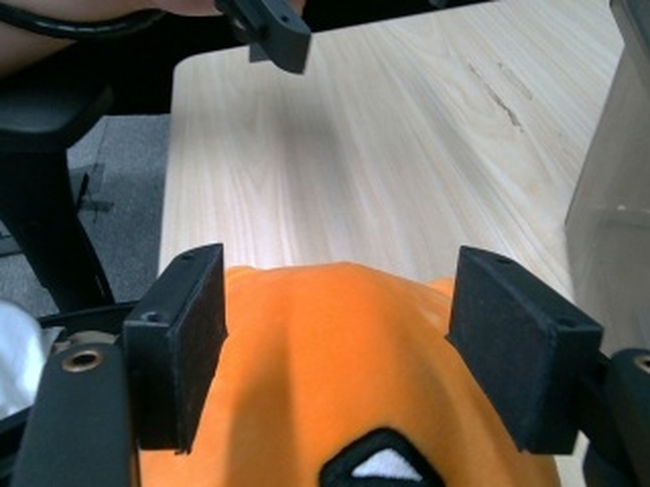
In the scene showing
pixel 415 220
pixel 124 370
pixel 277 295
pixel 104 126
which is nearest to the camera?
pixel 124 370

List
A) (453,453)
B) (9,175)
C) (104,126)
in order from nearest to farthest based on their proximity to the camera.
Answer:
(453,453), (9,175), (104,126)

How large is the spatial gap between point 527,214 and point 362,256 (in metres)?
0.105

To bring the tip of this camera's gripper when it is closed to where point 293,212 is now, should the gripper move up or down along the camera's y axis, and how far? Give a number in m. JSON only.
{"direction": "up", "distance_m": 0.027}

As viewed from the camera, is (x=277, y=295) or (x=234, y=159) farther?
(x=234, y=159)

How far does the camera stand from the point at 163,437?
0.227ft

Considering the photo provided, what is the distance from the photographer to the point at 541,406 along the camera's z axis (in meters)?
0.072

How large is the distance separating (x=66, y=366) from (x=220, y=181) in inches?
10.47

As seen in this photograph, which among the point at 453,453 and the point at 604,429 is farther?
the point at 453,453

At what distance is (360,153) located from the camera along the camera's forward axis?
1.068 ft

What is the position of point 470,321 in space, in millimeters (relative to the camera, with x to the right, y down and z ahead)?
(31, 17, 96)

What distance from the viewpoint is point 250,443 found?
0.338ft

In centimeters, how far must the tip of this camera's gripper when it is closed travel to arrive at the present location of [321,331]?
2.0

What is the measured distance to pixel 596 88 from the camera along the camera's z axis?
35.5 cm

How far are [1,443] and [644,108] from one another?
0.221 m

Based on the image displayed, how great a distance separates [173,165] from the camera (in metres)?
0.332

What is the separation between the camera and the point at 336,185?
30.5 cm

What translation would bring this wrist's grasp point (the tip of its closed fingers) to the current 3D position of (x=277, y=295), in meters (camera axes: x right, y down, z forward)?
(-0.017, 0.010, 0.029)

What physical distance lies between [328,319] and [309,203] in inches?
6.98

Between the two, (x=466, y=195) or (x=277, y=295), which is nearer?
(x=277, y=295)

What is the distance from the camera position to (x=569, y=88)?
14.09 inches

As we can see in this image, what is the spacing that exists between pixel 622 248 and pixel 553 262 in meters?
0.065

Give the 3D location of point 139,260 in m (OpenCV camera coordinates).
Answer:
(-0.493, 0.046, 1.139)

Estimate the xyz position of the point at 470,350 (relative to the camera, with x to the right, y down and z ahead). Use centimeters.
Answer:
(3.1, 2.3, 9.6)

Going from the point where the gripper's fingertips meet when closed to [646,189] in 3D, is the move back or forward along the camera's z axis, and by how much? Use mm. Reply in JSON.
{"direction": "forward", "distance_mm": 60}

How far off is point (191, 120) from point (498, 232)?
0.257m

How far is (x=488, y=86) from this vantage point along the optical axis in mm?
368
